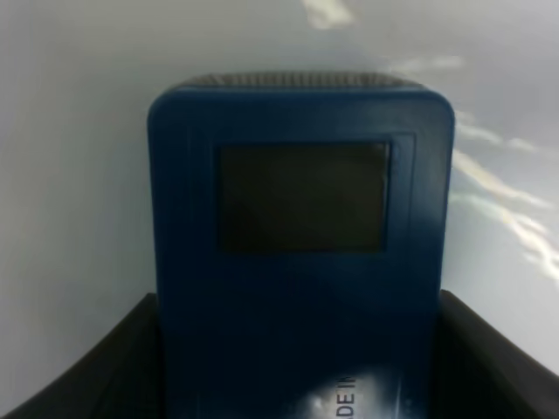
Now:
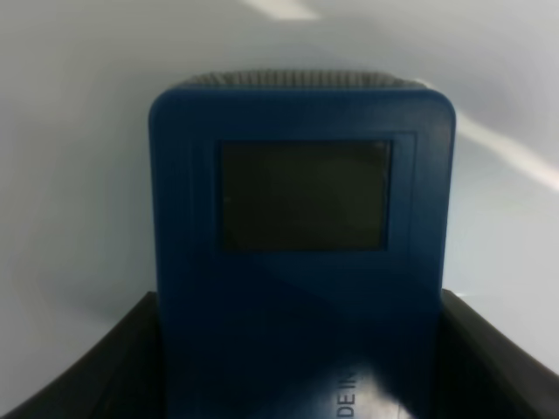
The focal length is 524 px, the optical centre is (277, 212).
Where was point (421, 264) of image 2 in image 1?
moved
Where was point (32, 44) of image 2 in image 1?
out of view
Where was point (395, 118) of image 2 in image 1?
moved
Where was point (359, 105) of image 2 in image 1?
moved
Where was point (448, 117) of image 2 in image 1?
moved
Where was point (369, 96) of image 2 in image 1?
moved
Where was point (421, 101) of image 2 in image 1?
moved
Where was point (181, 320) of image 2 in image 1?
moved
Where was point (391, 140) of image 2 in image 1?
moved
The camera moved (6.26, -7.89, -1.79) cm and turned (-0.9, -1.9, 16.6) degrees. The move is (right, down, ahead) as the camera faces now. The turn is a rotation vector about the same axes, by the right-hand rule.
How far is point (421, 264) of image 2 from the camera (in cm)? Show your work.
Same point in image 1: it moved, so can't triangulate
Estimated depth ≈ 10.8 cm
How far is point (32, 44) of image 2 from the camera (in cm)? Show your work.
Same point in image 1: out of view, so can't triangulate
Estimated depth ≈ 12.1 cm
